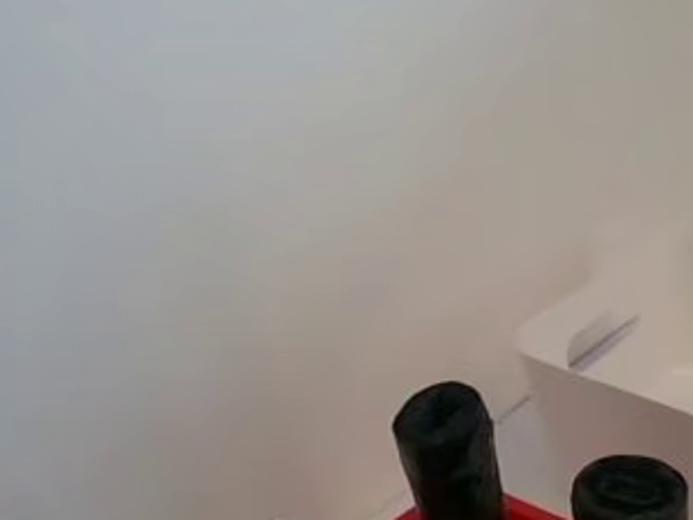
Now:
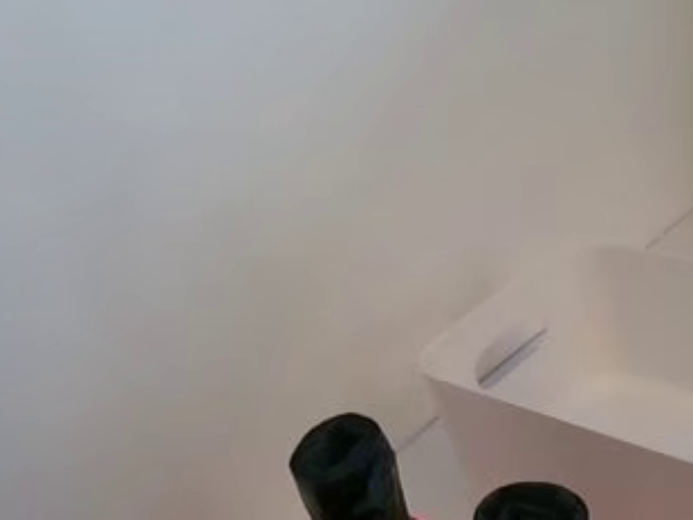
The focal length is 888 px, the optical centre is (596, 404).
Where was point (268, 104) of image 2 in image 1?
[383, 80]
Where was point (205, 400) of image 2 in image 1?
[309, 366]
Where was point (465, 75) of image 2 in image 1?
[571, 59]
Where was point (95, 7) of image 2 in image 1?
out of view
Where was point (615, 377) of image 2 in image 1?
out of view
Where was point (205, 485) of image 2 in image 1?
[304, 449]
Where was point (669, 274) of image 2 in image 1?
out of view
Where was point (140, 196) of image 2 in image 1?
[260, 164]
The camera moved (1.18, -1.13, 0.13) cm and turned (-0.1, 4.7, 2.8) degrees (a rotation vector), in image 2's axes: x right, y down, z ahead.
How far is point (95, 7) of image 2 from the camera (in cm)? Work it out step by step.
Match in image 1: out of view, so can't triangulate
Estimated depth ≈ 40.1 cm
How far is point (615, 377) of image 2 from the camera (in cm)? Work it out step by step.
Match in image 1: out of view, so can't triangulate
Estimated depth ≈ 69.1 cm
